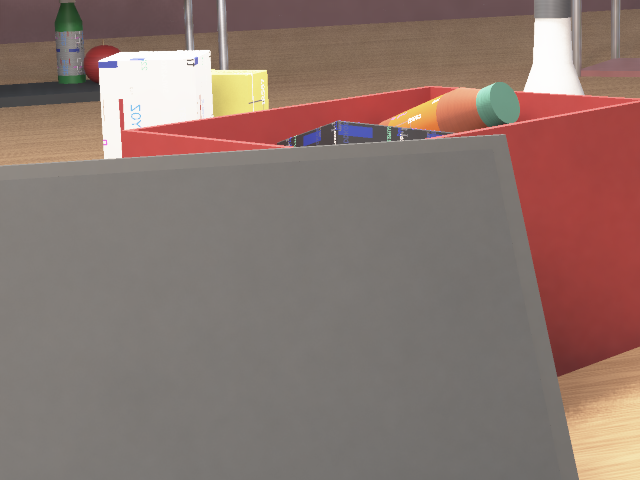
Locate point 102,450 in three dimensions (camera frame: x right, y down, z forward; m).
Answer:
(-0.101, 0.098, 0.741)

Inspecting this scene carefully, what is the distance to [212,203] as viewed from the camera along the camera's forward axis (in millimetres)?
801

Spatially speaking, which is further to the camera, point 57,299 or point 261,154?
point 261,154

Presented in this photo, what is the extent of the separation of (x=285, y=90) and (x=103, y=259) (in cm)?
214.0

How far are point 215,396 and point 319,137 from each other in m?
0.295

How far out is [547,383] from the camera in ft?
2.592

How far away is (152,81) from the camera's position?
3.811 ft

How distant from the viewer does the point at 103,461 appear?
739mm

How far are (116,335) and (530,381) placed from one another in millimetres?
205

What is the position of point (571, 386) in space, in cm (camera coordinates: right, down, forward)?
(16.0, 9.3, 101.2)

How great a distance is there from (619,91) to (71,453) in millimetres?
2085

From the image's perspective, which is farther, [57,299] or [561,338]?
[561,338]

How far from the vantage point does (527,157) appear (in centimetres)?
98.4

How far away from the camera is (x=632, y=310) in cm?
108.8

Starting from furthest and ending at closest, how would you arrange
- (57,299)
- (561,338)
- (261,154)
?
(561,338), (261,154), (57,299)

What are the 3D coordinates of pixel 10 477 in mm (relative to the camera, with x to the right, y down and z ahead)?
(-142, 109, 729)

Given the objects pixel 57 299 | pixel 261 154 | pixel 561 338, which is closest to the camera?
pixel 57 299

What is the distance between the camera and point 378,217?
81.2 centimetres

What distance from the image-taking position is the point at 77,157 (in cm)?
212.4

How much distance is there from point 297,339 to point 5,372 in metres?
0.141

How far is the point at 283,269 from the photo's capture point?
31.19 inches

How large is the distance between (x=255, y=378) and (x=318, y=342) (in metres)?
0.037
